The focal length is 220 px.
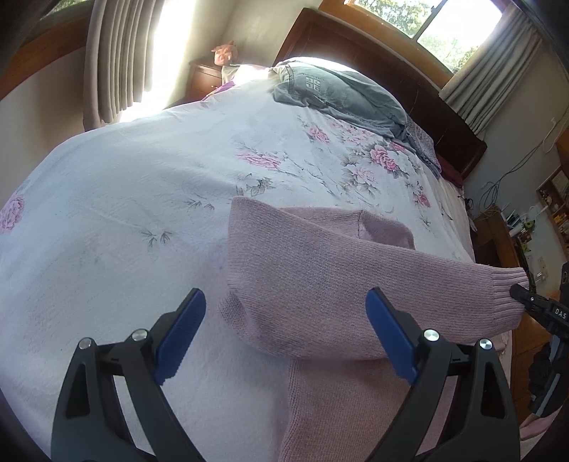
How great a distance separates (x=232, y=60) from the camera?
1113mm

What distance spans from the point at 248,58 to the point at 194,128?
1.357 m

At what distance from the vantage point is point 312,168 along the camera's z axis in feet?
1.832

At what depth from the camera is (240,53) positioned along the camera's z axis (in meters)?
1.228

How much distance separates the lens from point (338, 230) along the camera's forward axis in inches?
9.92

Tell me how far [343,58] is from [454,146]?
1099mm

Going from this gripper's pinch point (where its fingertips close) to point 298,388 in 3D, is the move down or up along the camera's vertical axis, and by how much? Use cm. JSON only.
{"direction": "down", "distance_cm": 8.2}

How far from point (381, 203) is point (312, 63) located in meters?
0.839

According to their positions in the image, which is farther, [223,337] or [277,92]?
[277,92]

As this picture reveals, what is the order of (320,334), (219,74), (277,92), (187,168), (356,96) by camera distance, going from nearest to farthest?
1. (320,334)
2. (187,168)
3. (277,92)
4. (356,96)
5. (219,74)

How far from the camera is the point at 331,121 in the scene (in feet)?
2.754

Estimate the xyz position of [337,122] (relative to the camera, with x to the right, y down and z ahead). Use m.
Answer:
(0.225, -0.488, 0.855)

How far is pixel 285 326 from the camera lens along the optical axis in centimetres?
14.8

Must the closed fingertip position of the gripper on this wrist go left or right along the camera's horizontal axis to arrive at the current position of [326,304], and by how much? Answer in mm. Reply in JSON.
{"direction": "right", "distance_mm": 30}

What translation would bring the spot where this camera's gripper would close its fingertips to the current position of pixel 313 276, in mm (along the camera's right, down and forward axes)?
(21, -2, 34)

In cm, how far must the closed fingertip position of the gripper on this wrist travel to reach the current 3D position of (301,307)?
3.2

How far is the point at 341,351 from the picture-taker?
143mm

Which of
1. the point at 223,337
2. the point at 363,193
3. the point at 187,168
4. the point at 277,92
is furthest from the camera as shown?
the point at 277,92

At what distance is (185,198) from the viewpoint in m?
0.253

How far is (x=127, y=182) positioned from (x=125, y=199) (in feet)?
0.098

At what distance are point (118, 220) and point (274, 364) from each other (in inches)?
8.55

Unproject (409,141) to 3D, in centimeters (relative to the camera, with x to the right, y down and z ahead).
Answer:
(69.3, -51.5, 100.6)

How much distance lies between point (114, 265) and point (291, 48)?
1.596 meters

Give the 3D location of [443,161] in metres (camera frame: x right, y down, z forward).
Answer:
(1.176, -0.542, 1.251)

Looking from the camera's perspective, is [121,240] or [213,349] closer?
[213,349]

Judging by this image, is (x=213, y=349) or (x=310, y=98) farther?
(x=310, y=98)

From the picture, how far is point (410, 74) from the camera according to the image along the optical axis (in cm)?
103.8
